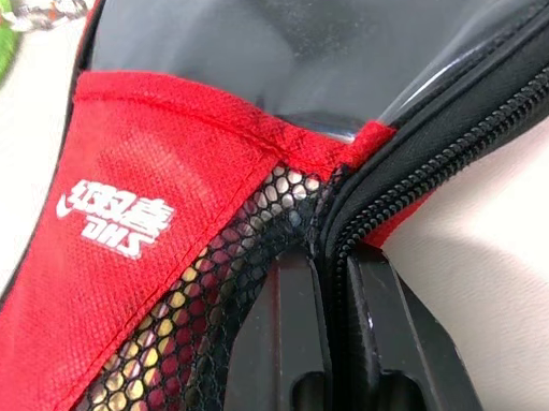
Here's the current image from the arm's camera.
**what's the real distance the surface at 256,121 to the surface at 129,297
(in centimetres) Answer in JSON.**
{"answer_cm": 5.0}

**How far off is the surface at 25,392 from whoever took this picture? (in centimetres) Answer in JSON.**
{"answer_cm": 9.8}

**Compute the depth of the surface at 317,63 in camera coordinates. (in centimetres) Answer in JSON.**
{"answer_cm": 11.4}

